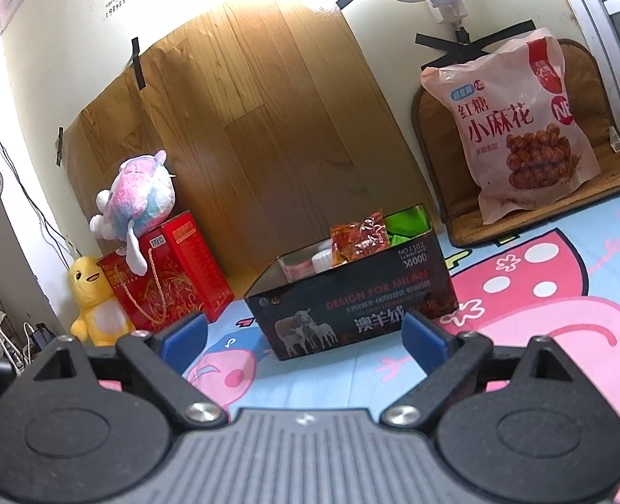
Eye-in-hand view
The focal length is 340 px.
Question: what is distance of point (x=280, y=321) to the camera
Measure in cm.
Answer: 33.5 cm

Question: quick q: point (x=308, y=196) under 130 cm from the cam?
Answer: yes

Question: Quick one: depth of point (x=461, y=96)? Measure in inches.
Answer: 14.8 in

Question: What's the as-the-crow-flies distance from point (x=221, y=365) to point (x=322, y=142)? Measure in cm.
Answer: 35.0 cm

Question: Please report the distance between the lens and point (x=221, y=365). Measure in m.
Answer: 0.397 m

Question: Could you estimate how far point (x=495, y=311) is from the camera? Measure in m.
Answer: 0.257 m

